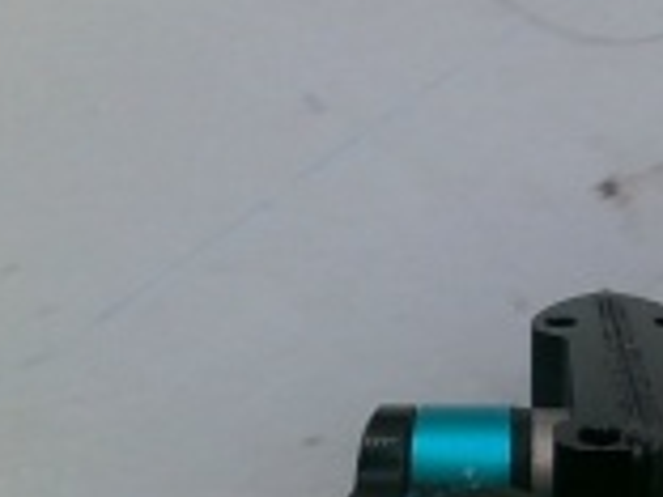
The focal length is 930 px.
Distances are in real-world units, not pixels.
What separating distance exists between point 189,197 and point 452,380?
59mm

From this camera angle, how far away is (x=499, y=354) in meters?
0.14

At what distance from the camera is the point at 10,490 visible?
0.481 ft

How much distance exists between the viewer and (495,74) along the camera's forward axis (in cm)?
17.3

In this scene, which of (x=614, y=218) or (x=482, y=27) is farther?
(x=482, y=27)

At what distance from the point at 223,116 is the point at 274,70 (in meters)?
0.01

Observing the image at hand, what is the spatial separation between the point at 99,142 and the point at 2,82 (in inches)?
1.05

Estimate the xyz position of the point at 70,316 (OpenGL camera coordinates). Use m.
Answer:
(-0.041, -0.012, -0.161)

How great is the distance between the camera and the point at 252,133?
0.18 m

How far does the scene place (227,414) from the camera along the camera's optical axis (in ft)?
0.48

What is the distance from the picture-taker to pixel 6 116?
7.42 inches

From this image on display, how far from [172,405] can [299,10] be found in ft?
0.28

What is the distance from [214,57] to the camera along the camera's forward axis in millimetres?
187

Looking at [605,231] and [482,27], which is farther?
[482,27]

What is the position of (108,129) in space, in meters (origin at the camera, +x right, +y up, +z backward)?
(-0.039, 0.021, -0.182)

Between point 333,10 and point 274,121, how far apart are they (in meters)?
0.03

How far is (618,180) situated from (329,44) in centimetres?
6.3

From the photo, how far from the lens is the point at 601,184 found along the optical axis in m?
0.15

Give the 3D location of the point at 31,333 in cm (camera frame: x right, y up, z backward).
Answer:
(-4.7, -1.4, -16.1)

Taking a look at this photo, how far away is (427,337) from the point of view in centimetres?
14.6
